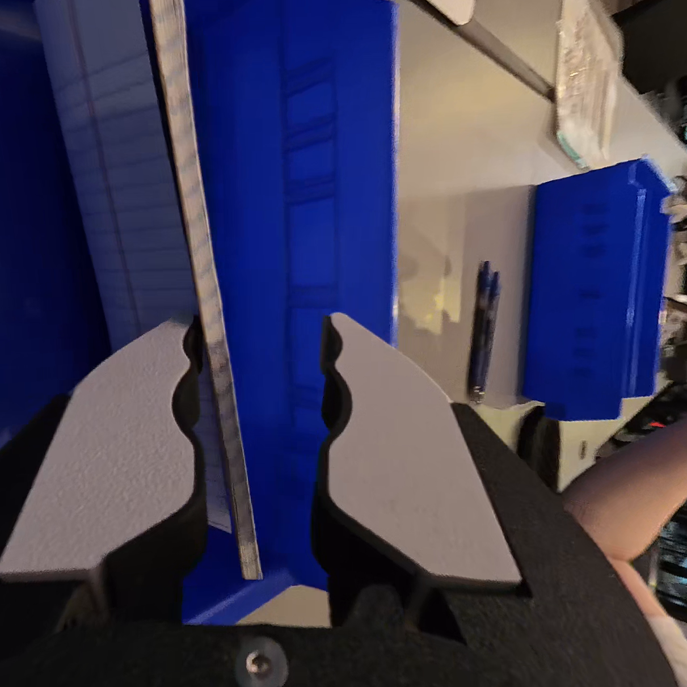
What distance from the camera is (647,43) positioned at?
1.228 m

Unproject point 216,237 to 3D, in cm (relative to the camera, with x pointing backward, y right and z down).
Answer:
(-23.3, -6.8, -5.6)

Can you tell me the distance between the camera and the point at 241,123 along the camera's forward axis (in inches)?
8.47

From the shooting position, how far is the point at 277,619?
0.987 feet

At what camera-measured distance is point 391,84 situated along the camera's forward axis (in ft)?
0.580

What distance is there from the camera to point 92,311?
0.185 meters

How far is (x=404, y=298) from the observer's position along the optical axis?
0.392 metres

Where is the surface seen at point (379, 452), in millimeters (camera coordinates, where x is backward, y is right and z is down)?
(-84, 5, 19)

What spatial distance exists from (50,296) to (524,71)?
1.858 feet

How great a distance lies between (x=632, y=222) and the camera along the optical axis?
0.541 m

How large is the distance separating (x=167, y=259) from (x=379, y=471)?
0.330ft

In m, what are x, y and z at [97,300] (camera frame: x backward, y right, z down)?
(-0.186, -0.110, -0.020)

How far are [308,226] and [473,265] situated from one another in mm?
316

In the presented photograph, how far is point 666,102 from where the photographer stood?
501.6cm

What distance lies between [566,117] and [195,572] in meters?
0.697

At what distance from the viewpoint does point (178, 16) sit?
102 mm
